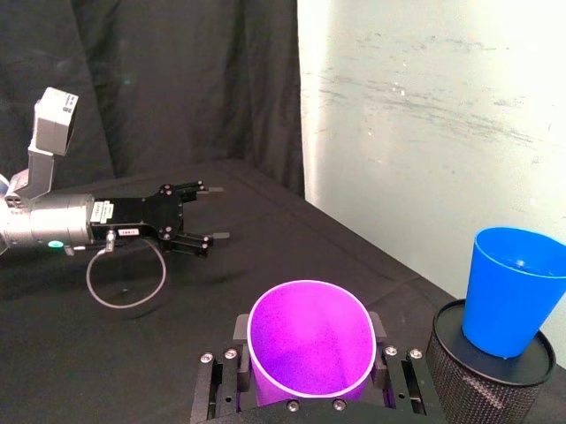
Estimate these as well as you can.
Quick check: how far is the spot at pixel [421, 219] from the purple cup near [309, 345] in m?
0.734 m or so.
the camera and the spot at pixel [289, 162] less than 0.7 m apart? True or false?
false
What's the camera's distance to the spot at pixel [404, 36] in m?
It's 0.742 m away.
